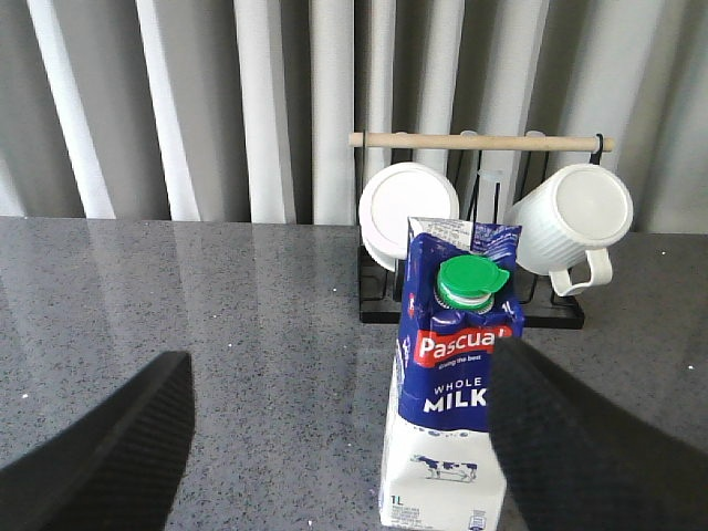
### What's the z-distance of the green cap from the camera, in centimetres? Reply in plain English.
27.7 centimeters from the camera.

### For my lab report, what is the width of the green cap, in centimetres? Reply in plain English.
Approximately 3.2 centimeters.

